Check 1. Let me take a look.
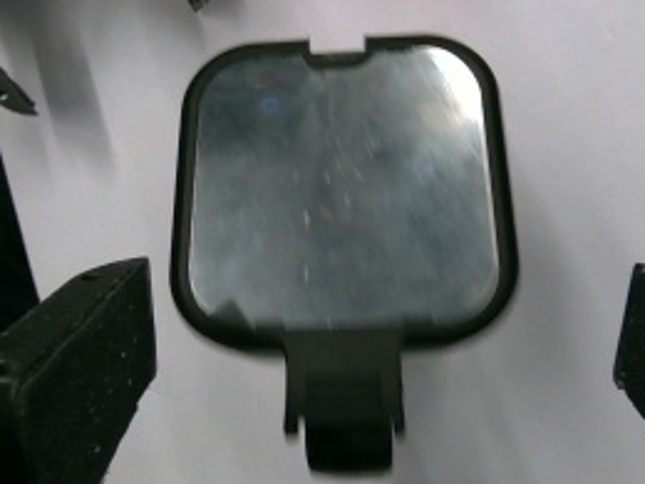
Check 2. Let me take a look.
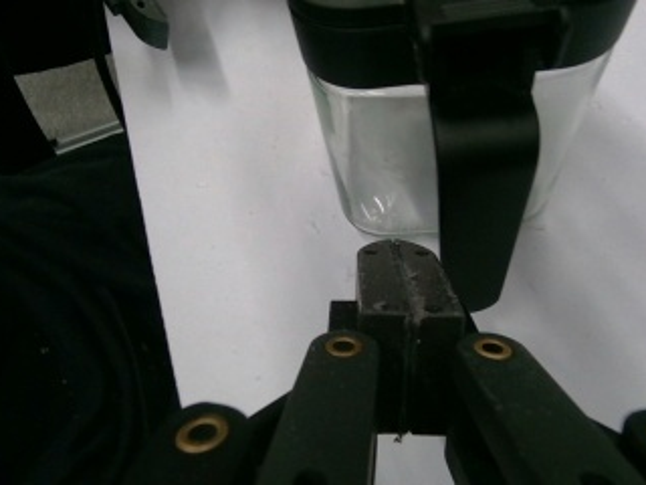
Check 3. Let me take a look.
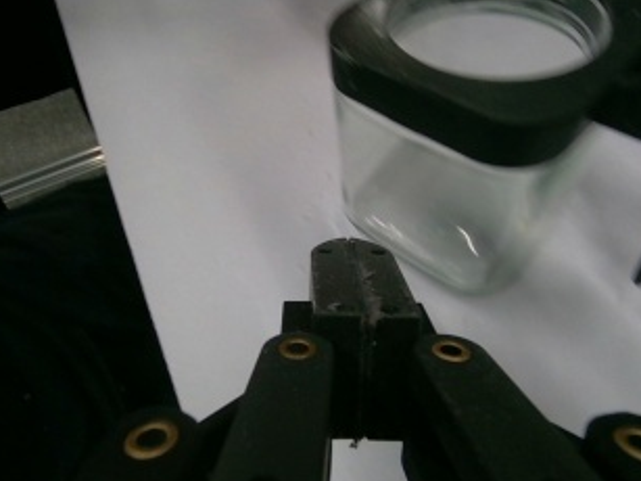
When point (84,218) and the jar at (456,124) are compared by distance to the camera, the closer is the jar at (456,124).
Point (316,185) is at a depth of 8.0 in.
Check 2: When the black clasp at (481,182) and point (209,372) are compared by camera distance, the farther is point (209,372).
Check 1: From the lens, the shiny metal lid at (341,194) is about 4.9 in away.
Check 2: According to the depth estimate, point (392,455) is 4.6 in from the camera.
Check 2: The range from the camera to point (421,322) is 2.8 in.
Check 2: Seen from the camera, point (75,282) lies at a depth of 10.4 in.
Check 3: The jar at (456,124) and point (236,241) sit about 4.3 in from each other.
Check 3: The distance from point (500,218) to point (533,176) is 1.1 in.
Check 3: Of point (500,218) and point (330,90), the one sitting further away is point (330,90).
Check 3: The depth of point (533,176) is 7.6 in.
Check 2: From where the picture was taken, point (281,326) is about 5.7 in away.
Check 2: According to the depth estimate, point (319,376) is 2.5 in from the camera.
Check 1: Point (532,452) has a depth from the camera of 7.1 in.
